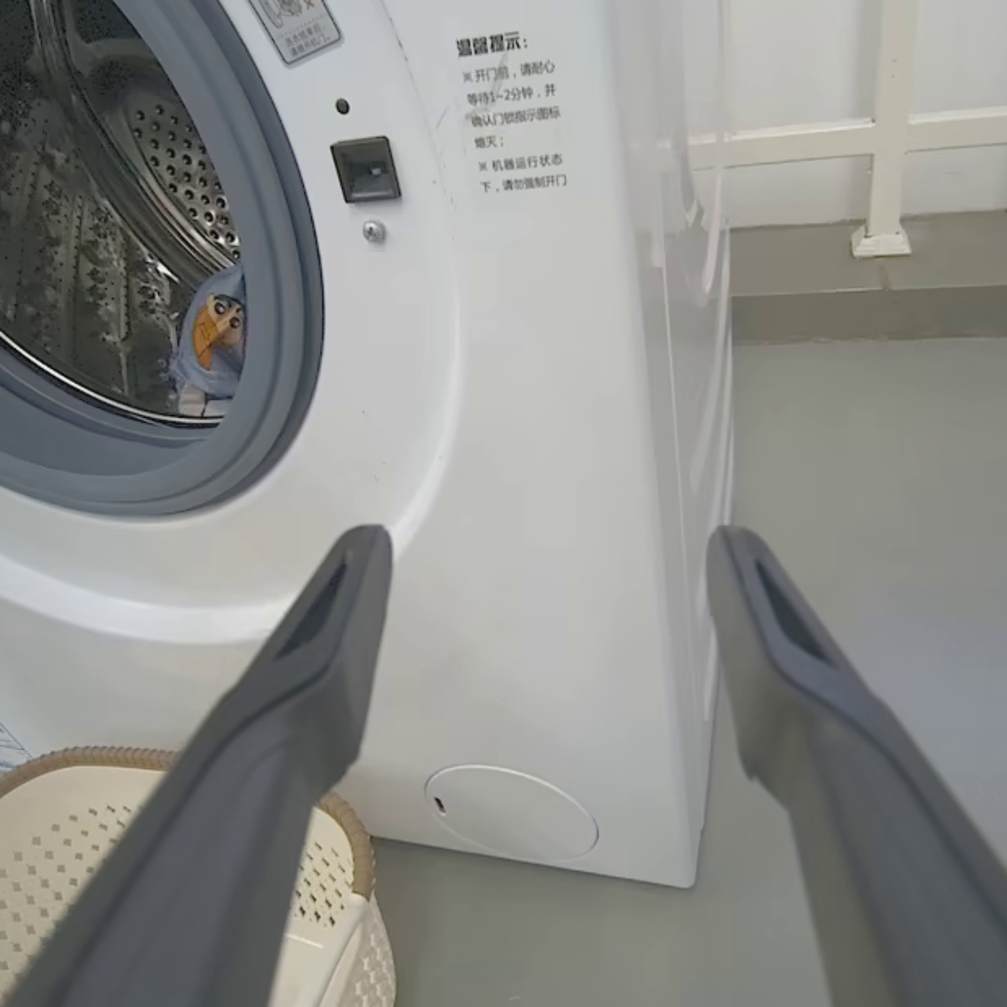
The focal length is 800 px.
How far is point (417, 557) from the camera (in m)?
0.354
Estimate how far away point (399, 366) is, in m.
0.319
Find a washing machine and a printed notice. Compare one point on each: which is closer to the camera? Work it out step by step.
Washing machine: at (122, 155), depth ≈ 64.7 cm
Printed notice: at (513, 122), depth ≈ 23.7 cm
Comparison: 23.7 < 64.7
Closer to the camera: printed notice
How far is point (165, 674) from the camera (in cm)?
46.5
